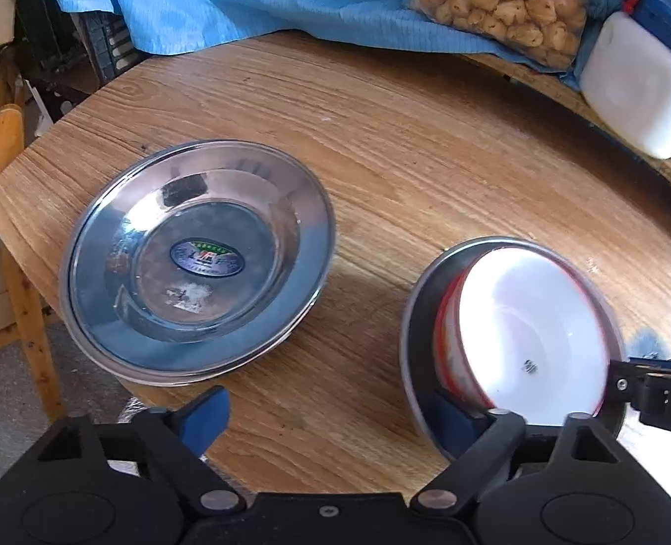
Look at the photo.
Operator: Judging by depth only, is the spot at pixel (379, 231) nearer to the viewer than the spot at pixel (60, 327)? Answer yes or no.
Robot: Yes.
Operator: Please report the distance between the lens and the spot at pixel (123, 325). (in inches)
Robot: 6.6 inches.
Operator: Looking at this photo, is the spot at pixel (577, 54) farther from the camera than the spot at pixel (222, 461)? Answer yes or no.
Robot: Yes.
Operator: How far does the camera sit from the spot at pixel (292, 191)? (in inches)
Robot: 8.5 inches.
Operator: In this picture, how far from the camera is the spot at pixel (552, 49)? (in inches)
Robot: 9.4 inches.
Operator: How far apart are the spot at pixel (552, 49) and the spot at pixel (379, 231) in real space, point to point? (in inches)
Robot: 9.3 inches.
Operator: Say how far the spot at pixel (222, 461) is from the spot at pixel (292, 191). (in inches)
Robot: 6.1 inches.
